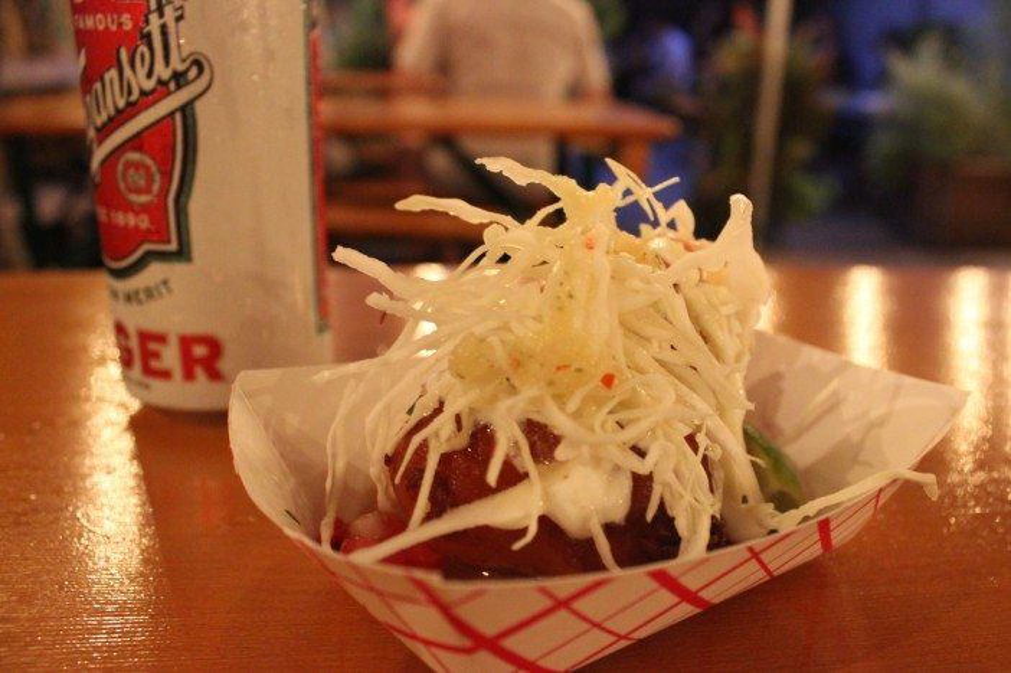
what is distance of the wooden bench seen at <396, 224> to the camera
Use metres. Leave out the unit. 2.81
